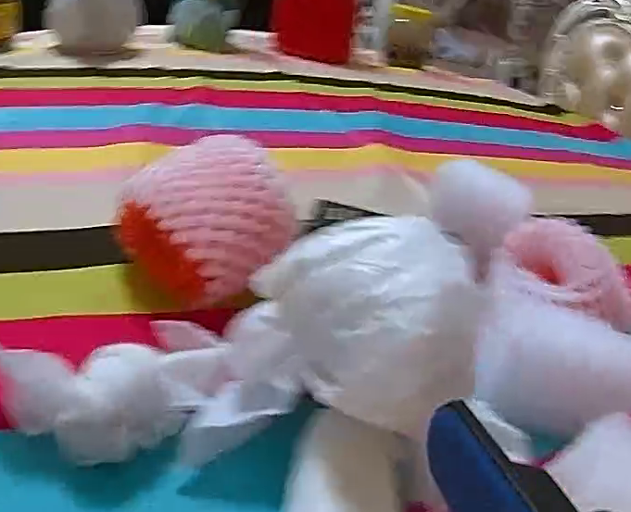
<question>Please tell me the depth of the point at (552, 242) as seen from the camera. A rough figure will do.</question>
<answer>29 centimeters, roughly.</answer>
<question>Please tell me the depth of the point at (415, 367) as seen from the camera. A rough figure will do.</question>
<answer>16 centimeters, roughly.</answer>
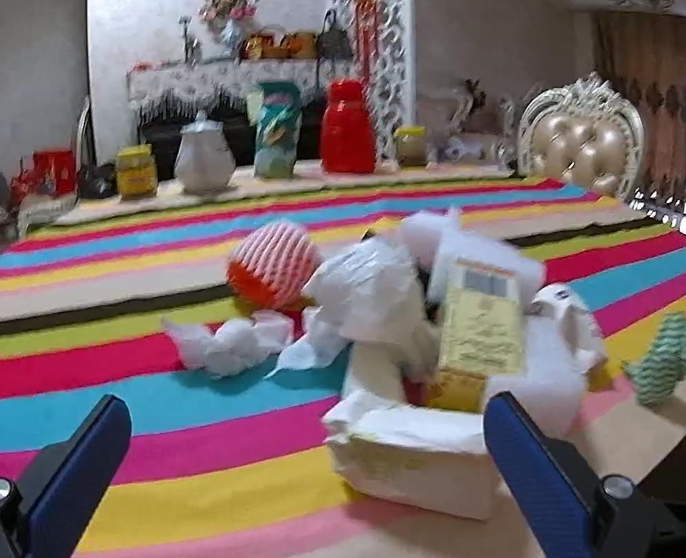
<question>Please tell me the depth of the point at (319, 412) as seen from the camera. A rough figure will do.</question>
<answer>27 centimeters, roughly.</answer>
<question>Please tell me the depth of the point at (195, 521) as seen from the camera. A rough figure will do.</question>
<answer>18 centimeters, roughly.</answer>
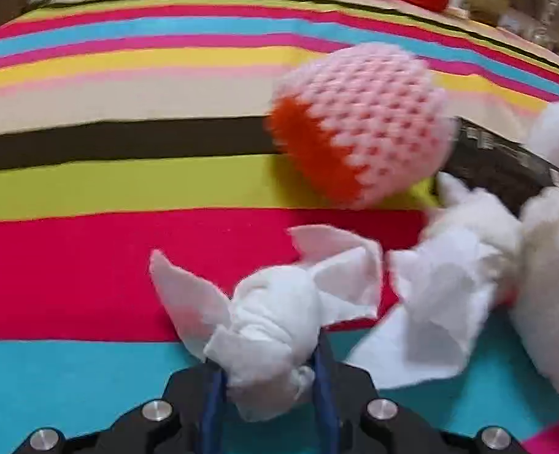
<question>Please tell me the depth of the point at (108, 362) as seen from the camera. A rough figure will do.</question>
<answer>12 centimeters, roughly.</answer>
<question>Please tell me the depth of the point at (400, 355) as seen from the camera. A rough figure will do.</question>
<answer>11 centimeters, roughly.</answer>
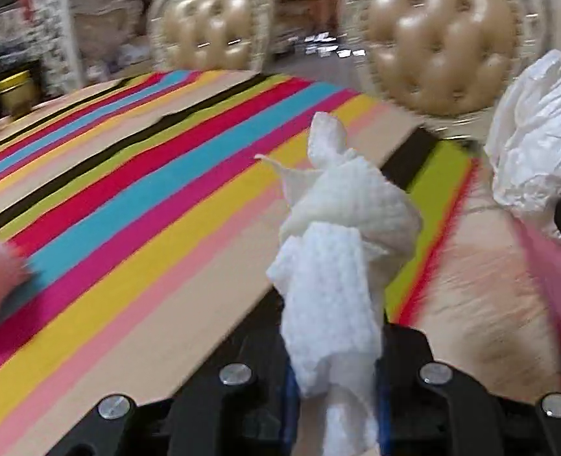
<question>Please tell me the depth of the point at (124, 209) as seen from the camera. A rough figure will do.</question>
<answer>39 centimeters, roughly.</answer>
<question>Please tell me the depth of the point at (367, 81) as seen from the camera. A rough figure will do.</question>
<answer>102 centimeters, roughly.</answer>
